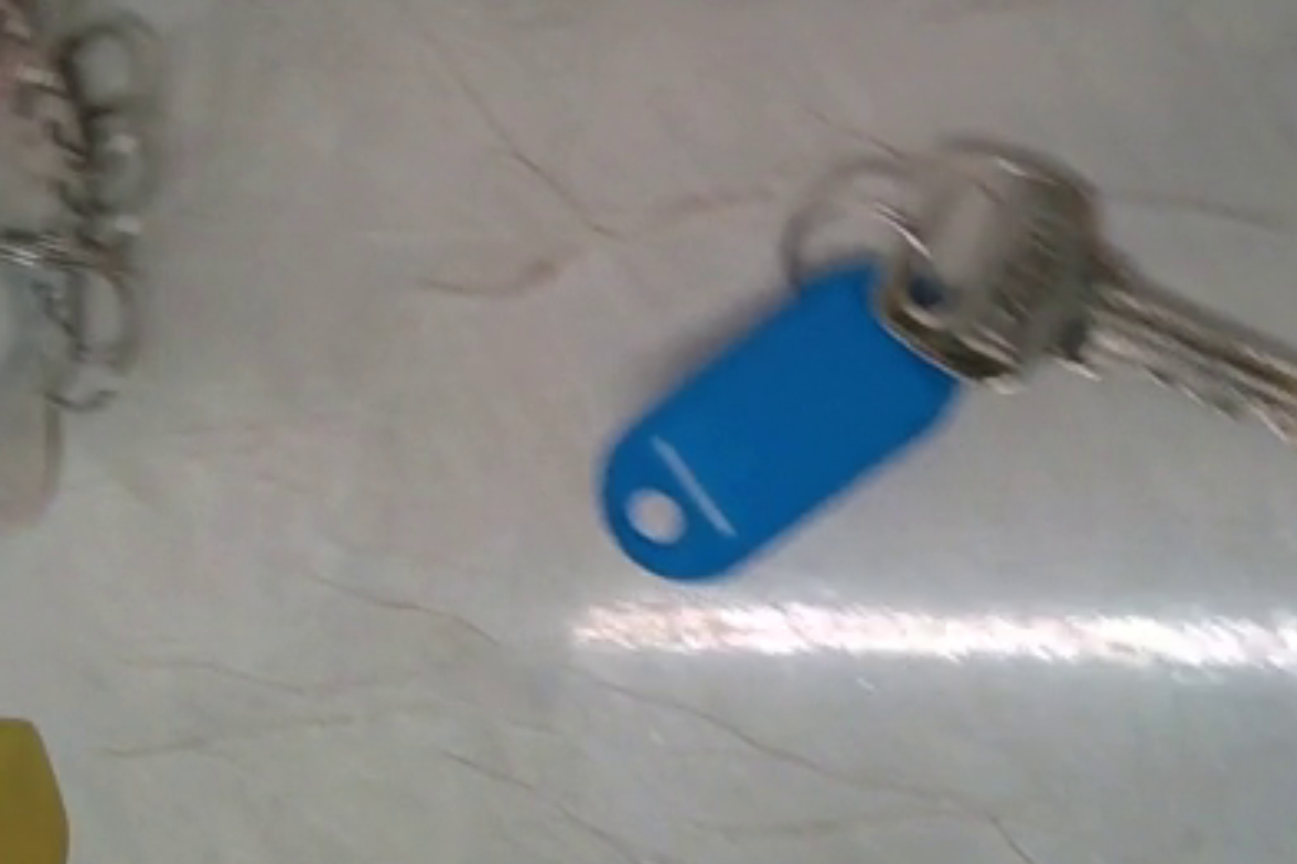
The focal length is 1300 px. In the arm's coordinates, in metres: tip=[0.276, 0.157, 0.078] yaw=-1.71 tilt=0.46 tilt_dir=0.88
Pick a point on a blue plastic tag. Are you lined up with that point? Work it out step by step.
Blue plastic tag: pixel (815, 392)
Going straight down, the gripper lands at: (924, 465)
Offset right in the picture: about -0.011 m
Offset up in the picture: about 0.010 m
Picture right, in the arm's axes = (cos(yaw), sin(yaw)) = (cos(-1.71), sin(-1.71)) = (-0.139, -0.990)
Picture up, in the arm's axes = (-sin(yaw), cos(yaw)) = (0.990, -0.139)
Move = offset right * picture right + offset up * picture up = -0.011 * (-0.139, -0.990) + 0.010 * (0.990, -0.139) = (0.011, 0.009) m
Goal = tip + move = (0.276, 0.157) + (0.011, 0.009) = (0.287, 0.166) m
Distance to move = sqrt(0.011^2 + 0.009^2) = 0.014 m
Lined up (within 0.02 m)? 0.014 < 0.02, so yes
